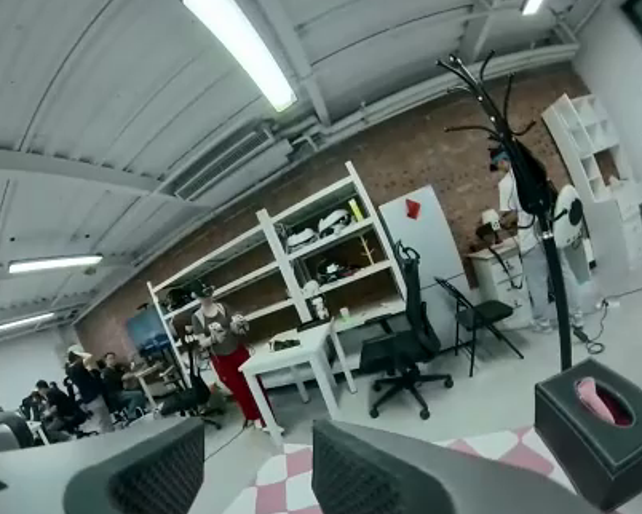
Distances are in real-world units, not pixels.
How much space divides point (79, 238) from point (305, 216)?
2.746 m

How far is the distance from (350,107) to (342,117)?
155 mm

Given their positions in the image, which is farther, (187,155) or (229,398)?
(229,398)

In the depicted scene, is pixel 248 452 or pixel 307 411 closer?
pixel 248 452

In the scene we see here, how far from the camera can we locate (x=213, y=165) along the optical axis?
2157 mm

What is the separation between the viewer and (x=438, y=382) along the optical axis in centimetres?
164.0

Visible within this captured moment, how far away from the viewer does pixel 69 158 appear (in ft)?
3.882

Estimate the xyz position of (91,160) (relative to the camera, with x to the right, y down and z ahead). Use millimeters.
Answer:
(-1770, -881, 1367)

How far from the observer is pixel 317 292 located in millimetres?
2209

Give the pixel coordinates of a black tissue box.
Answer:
(606, 430)

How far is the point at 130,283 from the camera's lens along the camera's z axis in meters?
3.389

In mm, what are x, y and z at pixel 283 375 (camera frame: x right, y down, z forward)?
(-357, 1244, 2313)

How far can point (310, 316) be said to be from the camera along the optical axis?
219.9 centimetres

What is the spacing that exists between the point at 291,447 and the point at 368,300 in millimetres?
2225

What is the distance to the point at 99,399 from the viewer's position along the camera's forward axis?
77.56 inches

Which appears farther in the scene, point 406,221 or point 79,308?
point 79,308

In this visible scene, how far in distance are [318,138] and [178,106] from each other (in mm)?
1411

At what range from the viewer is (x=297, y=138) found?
238.9cm
